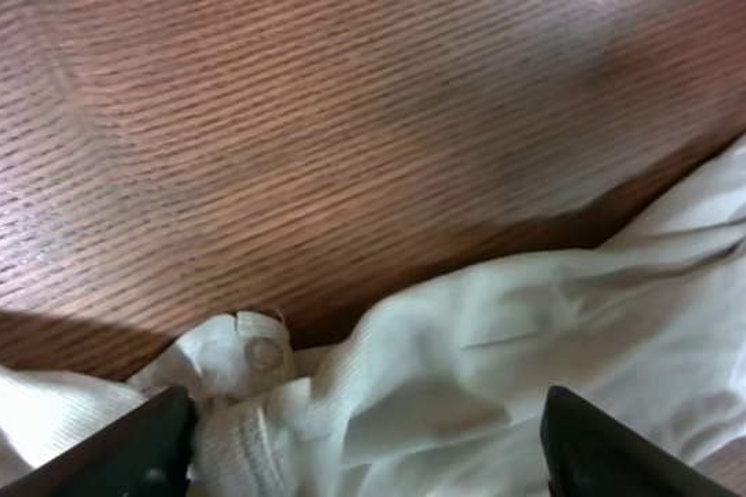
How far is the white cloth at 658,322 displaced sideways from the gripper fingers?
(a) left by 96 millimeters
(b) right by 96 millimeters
b

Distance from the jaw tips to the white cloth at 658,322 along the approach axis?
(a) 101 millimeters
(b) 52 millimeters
b

